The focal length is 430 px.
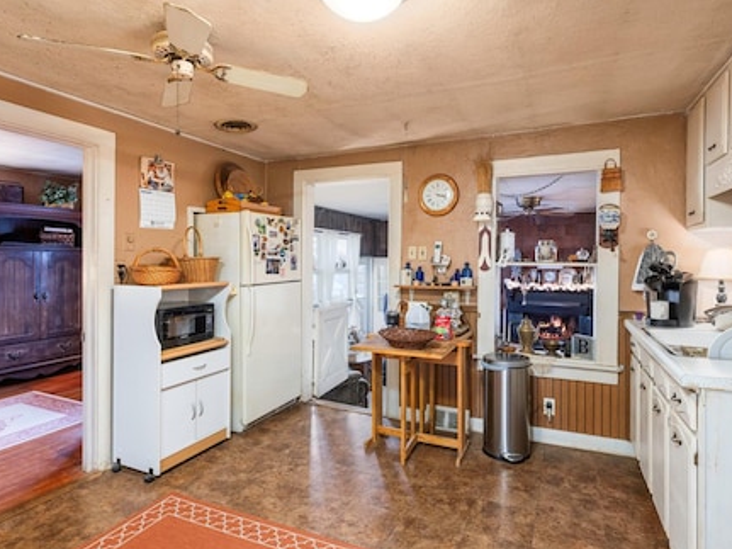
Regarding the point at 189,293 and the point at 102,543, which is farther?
the point at 189,293

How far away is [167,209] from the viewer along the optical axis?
3360 millimetres

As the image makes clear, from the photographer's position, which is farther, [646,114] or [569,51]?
[646,114]

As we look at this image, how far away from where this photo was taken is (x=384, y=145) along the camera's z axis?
149 inches

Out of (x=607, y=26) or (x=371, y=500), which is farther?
(x=371, y=500)

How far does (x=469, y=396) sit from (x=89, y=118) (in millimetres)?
3412

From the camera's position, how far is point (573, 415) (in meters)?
3.24

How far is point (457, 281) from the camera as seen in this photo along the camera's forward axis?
3562 millimetres

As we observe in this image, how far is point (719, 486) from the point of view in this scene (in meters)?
1.58

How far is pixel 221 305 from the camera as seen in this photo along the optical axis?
11.2 ft

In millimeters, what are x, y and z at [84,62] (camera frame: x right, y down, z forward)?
(-1447, -1093, 2210)

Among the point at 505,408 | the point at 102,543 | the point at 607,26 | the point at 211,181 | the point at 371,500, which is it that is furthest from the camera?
the point at 211,181

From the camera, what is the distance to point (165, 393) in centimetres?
287

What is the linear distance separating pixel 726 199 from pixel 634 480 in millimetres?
1791

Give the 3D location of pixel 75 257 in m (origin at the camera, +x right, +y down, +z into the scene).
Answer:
(-3.53, -0.22, 5.30)

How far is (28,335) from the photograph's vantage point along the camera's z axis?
16.1 ft

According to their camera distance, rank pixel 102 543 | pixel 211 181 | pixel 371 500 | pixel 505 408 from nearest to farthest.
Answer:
pixel 102 543 → pixel 371 500 → pixel 505 408 → pixel 211 181

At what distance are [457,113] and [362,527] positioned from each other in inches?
102

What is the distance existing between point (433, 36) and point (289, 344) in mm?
2940

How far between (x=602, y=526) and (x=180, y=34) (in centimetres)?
301

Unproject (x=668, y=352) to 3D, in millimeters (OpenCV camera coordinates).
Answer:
(1421, 364, 2019)

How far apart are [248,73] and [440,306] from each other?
7.89 feet

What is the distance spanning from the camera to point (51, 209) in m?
5.09
